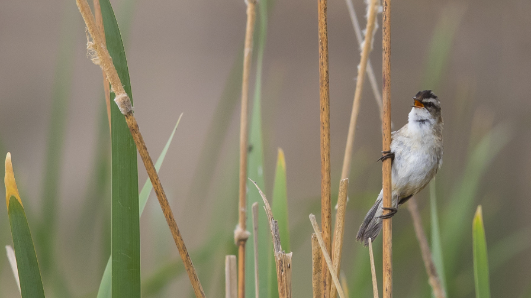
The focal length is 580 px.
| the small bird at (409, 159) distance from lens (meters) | 0.399 |
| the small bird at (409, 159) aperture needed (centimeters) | 3.9 |
